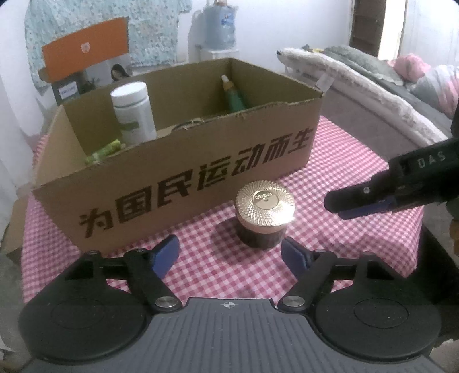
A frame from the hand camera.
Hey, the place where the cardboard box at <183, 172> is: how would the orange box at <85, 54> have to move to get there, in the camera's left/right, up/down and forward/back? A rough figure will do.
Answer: right: 64 cm; down: 62 cm; back: 51 cm
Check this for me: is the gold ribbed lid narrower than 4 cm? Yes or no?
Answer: no
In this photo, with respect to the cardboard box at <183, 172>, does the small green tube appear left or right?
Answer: left
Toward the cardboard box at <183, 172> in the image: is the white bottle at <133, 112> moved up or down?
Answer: down
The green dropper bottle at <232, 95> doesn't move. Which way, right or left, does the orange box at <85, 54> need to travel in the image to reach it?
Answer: right
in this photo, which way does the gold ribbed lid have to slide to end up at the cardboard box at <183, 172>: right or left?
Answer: left
